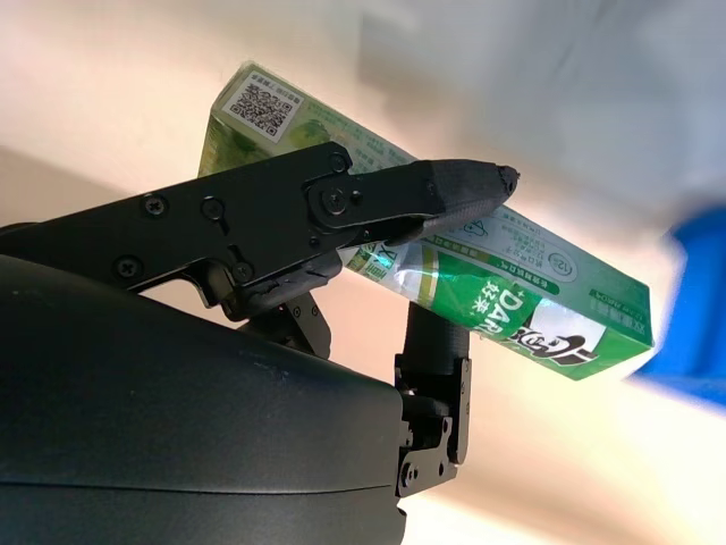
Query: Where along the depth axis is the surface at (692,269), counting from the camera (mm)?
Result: 174 millimetres
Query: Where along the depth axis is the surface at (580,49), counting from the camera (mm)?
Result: 147 millimetres
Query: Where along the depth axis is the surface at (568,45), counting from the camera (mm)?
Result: 147 millimetres
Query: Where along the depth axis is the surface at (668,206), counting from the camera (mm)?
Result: 179 millimetres
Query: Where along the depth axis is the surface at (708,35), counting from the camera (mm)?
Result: 129 millimetres
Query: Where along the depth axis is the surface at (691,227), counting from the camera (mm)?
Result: 180 millimetres
